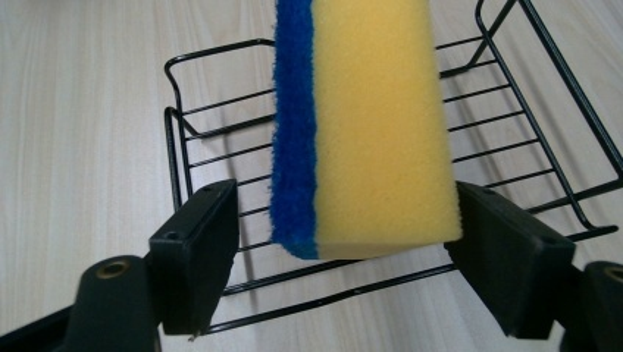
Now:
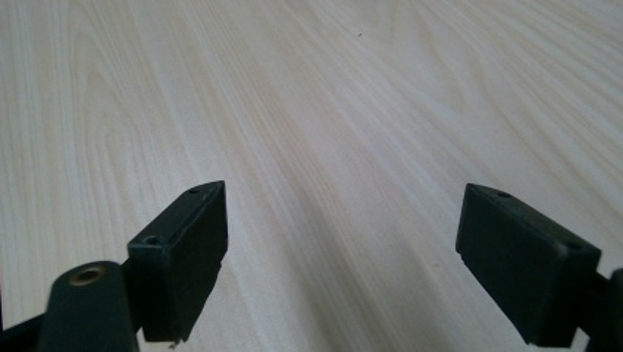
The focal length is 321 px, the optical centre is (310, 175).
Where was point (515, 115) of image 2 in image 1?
out of view
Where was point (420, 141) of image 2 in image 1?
out of view
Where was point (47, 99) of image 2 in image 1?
out of view
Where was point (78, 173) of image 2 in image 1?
out of view
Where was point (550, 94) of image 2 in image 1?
out of view
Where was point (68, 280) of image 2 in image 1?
on the gripper
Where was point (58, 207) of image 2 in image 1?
out of view
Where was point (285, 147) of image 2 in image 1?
out of view
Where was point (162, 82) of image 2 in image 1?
out of view
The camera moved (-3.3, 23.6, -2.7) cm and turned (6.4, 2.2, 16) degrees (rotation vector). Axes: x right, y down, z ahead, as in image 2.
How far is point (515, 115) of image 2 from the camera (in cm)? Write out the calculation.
Same point in image 1: out of view, so can't triangulate
Depth by eye ≈ 15.2 cm
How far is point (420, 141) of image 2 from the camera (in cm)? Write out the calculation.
Same point in image 1: out of view, so can't triangulate
Depth by eye ≈ 15.4 cm
